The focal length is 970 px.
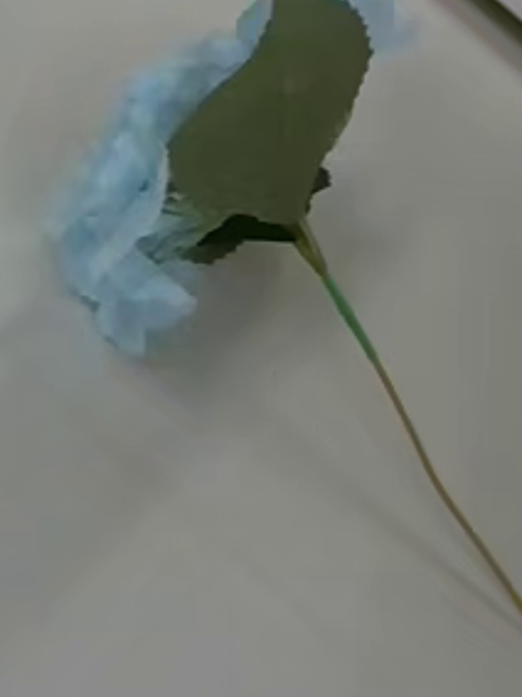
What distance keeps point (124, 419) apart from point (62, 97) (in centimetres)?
16.8

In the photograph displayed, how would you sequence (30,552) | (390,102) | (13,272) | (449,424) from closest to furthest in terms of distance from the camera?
(30,552) → (13,272) → (449,424) → (390,102)

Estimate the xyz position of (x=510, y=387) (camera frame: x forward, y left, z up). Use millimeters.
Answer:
(477, -123, -19)

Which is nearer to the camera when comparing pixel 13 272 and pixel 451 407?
pixel 13 272

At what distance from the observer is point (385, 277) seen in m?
0.480

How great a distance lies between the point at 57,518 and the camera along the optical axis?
1.112 feet

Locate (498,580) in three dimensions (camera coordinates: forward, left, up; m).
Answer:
(0.410, -0.098, -0.095)

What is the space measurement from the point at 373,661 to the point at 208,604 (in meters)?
0.066

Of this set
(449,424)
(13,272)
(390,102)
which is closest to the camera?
(13,272)

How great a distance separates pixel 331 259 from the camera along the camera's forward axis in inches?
18.46

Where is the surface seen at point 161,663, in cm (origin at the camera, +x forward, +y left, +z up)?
(32.9, 3.2, -10.1)

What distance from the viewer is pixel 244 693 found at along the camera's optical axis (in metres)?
0.337

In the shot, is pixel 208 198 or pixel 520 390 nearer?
pixel 208 198

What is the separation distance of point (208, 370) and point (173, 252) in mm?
50

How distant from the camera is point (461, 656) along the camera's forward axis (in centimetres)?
38.2

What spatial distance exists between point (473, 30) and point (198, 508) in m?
0.451

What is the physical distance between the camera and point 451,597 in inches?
15.54

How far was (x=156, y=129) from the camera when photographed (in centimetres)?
32.2

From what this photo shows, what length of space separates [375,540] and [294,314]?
0.106 meters

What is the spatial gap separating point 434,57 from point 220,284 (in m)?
0.284

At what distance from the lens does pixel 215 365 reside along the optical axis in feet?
1.319

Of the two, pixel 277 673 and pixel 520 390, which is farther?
pixel 520 390

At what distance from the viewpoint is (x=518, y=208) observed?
566 mm
